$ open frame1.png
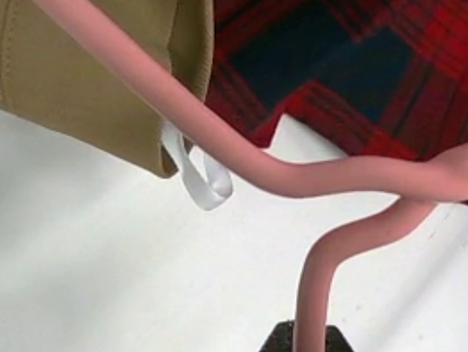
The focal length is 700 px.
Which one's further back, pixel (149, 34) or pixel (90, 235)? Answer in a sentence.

That would be pixel (90, 235).

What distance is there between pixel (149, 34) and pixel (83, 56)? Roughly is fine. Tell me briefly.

Looks like 2 cm.

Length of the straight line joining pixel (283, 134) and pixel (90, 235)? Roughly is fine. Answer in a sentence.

The distance is about 11 cm.

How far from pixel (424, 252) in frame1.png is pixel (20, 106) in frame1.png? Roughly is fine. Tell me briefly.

Around 29 cm.

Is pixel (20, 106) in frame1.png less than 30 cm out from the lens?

yes

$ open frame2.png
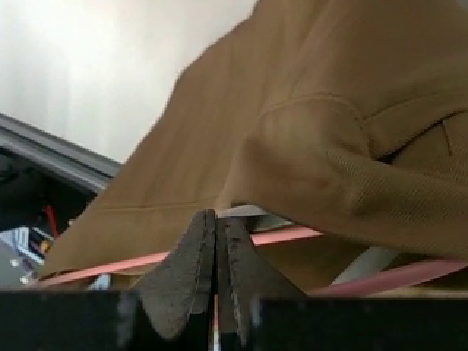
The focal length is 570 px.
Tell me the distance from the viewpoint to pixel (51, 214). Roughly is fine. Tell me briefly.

About 64 cm.

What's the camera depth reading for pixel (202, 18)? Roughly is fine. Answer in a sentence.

I'd say 48 cm.

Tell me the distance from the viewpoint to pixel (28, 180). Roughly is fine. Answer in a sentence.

It's about 62 cm away.

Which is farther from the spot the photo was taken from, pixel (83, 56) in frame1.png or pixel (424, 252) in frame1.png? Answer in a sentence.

Pixel (424, 252) in frame1.png, it's more distant.

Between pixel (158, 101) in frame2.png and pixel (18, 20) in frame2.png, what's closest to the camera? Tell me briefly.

Closer: pixel (158, 101) in frame2.png

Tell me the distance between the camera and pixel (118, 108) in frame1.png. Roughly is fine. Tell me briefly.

Somewhere near 19 cm.

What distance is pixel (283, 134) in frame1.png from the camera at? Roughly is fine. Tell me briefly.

33 cm from the camera.

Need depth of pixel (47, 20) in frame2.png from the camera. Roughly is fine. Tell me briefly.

62 cm or so.

